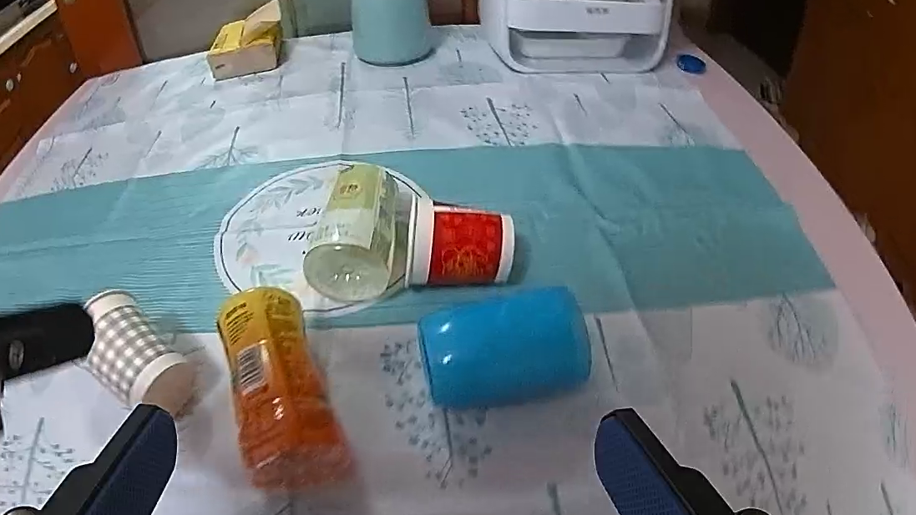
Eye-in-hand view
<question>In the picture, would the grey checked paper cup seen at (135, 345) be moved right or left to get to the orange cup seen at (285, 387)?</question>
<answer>right</answer>
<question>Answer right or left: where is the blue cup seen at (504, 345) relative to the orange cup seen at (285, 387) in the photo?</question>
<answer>right</answer>
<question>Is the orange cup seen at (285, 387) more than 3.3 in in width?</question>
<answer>no</answer>
